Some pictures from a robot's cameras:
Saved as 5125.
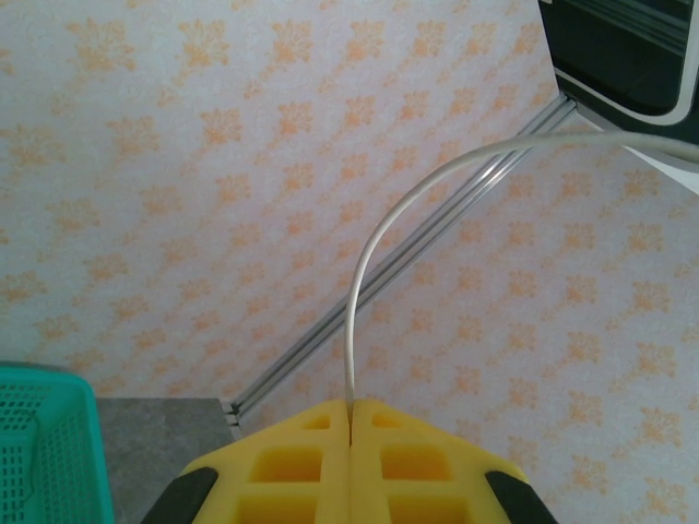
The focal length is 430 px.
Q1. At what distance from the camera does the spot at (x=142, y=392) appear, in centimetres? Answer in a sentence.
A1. It's about 80.7 centimetres away.

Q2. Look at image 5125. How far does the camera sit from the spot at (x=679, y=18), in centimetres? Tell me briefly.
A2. Looks like 275.8 centimetres.

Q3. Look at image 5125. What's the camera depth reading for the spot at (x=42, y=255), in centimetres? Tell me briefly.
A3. 50.5 centimetres from the camera.

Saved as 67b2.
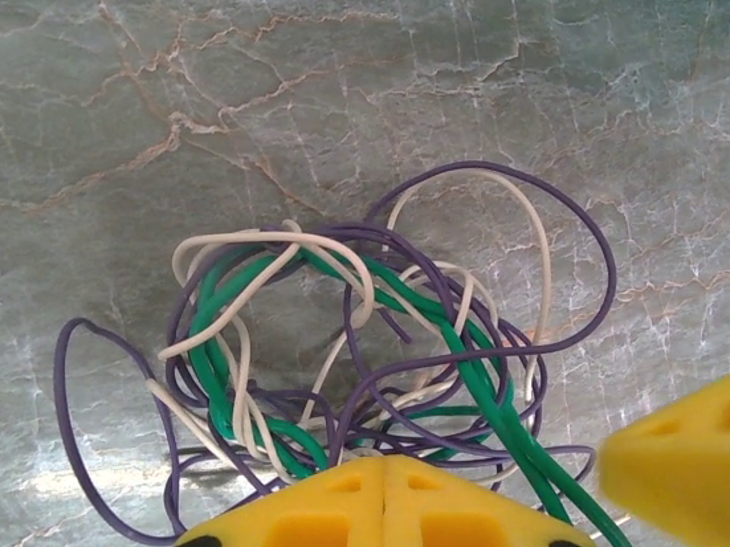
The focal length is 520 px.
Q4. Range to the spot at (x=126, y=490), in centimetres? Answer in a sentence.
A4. The spot at (x=126, y=490) sits about 14.0 centimetres away.

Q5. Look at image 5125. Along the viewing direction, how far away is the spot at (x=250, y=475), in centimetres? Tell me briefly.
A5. Around 6.5 centimetres.

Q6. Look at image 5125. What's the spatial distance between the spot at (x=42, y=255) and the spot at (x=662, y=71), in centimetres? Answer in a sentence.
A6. It's about 352.7 centimetres.

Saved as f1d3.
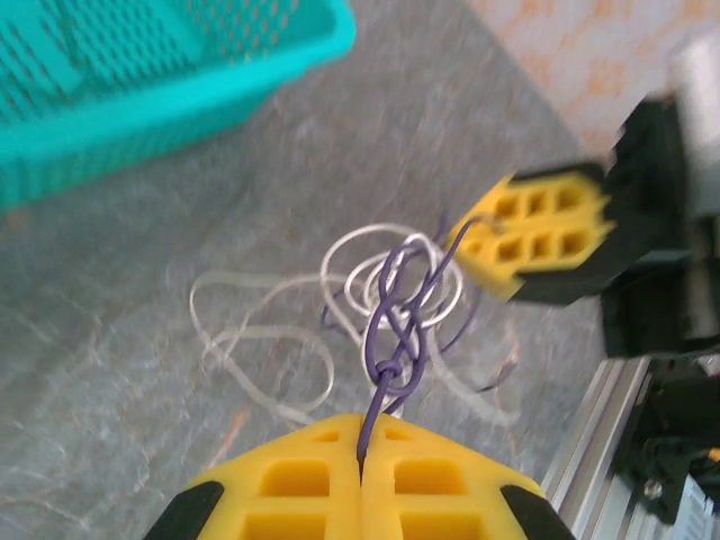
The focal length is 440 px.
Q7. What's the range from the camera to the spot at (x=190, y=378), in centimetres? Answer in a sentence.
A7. I'd estimate 24.9 centimetres.

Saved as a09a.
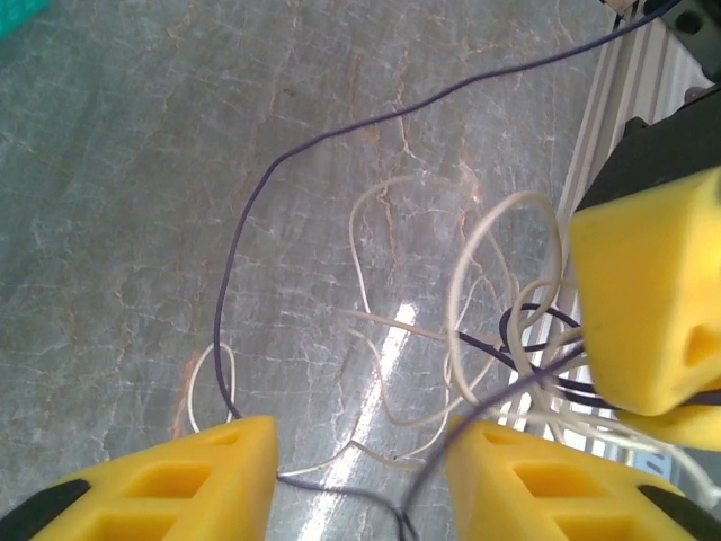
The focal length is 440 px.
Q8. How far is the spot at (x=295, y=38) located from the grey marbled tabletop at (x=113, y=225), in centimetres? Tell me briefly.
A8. About 17.6 centimetres, straight-line.

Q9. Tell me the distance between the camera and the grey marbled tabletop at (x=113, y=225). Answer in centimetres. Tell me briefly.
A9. Around 22.5 centimetres.

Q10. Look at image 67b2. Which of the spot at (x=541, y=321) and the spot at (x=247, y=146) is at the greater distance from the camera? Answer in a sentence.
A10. The spot at (x=541, y=321), it's more distant.

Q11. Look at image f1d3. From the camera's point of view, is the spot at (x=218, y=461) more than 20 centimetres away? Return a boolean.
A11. true

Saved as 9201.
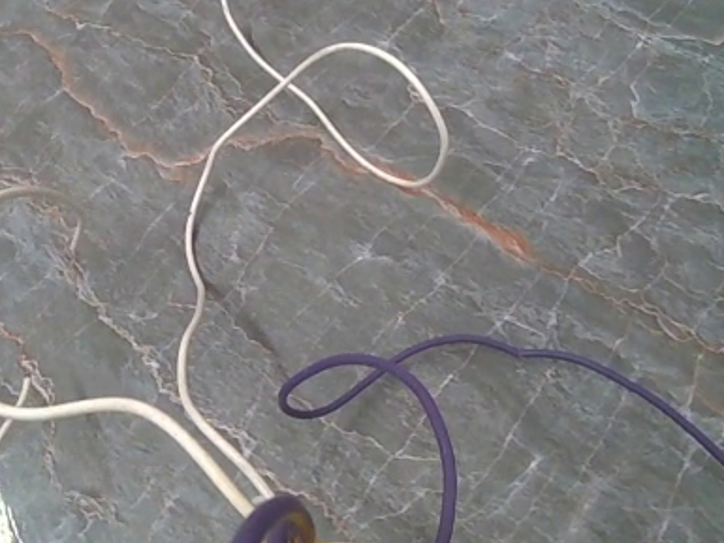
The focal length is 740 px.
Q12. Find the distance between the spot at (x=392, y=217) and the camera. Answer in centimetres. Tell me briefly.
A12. Estimated at 20.0 centimetres.

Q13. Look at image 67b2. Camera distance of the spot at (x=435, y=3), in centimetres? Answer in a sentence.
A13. The camera is 15.2 centimetres from the spot at (x=435, y=3).

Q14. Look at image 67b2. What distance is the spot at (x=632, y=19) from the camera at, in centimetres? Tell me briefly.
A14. 17.7 centimetres.

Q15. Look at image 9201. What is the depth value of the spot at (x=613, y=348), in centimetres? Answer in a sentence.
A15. I'd estimate 17.6 centimetres.

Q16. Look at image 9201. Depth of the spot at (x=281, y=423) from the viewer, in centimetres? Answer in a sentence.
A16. I'd estimate 17.1 centimetres.

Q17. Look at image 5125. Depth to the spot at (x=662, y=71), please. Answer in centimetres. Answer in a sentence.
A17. That's 275.7 centimetres.

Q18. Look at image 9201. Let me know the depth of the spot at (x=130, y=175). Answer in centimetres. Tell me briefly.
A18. About 21.5 centimetres.

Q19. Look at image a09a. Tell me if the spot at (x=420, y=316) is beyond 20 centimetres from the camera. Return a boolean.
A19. true

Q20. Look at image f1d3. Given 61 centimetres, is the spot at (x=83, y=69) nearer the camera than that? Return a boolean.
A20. true

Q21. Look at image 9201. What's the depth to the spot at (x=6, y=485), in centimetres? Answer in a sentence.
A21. That's 16.7 centimetres.

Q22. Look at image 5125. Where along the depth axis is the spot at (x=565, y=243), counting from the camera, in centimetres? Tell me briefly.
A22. Around 74.0 centimetres.

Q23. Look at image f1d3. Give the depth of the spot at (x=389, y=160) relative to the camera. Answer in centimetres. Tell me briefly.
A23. Maybe 38.9 centimetres.

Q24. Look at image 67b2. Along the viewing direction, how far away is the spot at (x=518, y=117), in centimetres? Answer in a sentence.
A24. Its depth is about 16.7 centimetres.

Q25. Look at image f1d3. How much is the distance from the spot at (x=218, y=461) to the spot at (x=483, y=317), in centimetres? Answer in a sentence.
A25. That's roughly 23.2 centimetres.

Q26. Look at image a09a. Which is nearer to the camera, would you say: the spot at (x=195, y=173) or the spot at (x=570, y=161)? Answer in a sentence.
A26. The spot at (x=195, y=173) is closer to the camera.

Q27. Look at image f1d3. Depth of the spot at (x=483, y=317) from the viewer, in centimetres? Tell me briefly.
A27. Roughly 36.9 centimetres from the viewpoint.

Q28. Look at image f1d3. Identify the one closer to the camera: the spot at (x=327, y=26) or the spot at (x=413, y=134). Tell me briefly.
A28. Going with the spot at (x=327, y=26).

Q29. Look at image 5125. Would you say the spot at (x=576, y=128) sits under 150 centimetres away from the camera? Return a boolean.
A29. true

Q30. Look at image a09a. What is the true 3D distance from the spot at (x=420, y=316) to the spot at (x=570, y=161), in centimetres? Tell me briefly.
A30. Around 22.2 centimetres, point to point.

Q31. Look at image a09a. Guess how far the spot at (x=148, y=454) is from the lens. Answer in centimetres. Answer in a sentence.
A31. I'd estimate 7.3 centimetres.

